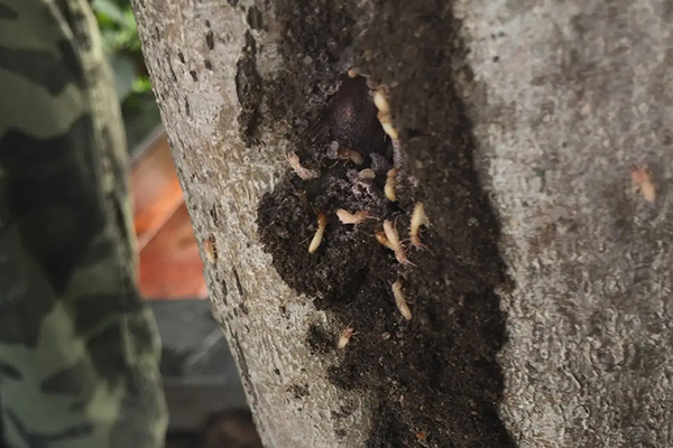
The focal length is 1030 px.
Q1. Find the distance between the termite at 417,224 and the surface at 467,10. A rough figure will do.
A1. around 4 cm

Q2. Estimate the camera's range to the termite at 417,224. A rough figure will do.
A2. around 17 cm

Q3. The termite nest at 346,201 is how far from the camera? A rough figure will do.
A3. around 18 cm

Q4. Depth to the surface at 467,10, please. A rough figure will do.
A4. around 16 cm

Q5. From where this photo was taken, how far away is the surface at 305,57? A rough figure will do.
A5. around 17 cm

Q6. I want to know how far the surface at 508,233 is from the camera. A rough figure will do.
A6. around 17 cm

